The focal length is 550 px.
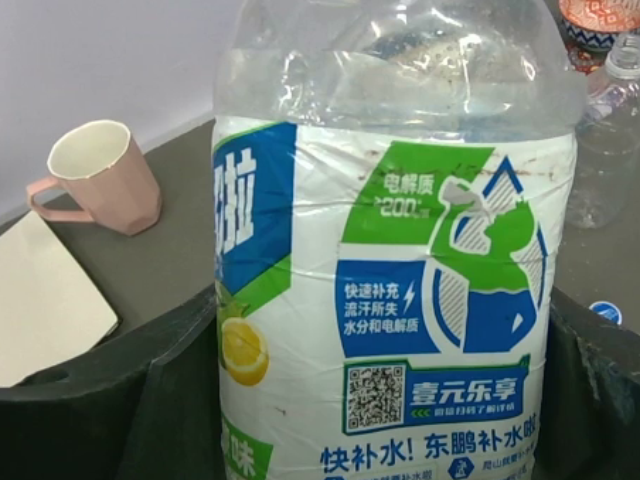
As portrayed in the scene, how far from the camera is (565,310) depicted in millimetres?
102

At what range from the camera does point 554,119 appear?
87 millimetres

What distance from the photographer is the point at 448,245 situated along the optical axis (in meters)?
0.088

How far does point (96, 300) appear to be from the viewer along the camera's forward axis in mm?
582

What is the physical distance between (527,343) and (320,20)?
65mm

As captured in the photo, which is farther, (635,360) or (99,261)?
(99,261)

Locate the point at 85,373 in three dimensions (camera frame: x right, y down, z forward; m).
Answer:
(-0.032, 0.018, 0.082)

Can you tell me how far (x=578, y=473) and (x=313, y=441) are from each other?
0.043 meters

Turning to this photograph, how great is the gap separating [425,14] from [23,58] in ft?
2.139

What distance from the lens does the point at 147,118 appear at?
741mm

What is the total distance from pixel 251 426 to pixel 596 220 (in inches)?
20.78

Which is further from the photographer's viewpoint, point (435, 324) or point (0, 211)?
point (0, 211)

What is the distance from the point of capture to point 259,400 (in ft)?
0.311

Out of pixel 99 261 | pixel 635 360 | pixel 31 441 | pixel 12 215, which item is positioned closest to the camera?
pixel 31 441

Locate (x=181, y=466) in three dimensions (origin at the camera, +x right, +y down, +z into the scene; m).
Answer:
(-0.022, 0.036, 0.092)

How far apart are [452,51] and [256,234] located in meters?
0.043

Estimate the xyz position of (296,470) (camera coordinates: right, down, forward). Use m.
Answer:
(-0.004, 0.038, 0.096)

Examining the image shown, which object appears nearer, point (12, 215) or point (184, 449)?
point (184, 449)

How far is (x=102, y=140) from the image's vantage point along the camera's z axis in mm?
602

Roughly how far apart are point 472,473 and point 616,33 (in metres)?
0.701

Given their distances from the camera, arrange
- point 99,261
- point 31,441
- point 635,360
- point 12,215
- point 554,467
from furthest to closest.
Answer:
point 12,215, point 99,261, point 554,467, point 635,360, point 31,441

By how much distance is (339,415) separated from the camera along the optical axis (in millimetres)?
92

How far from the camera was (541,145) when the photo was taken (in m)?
0.087
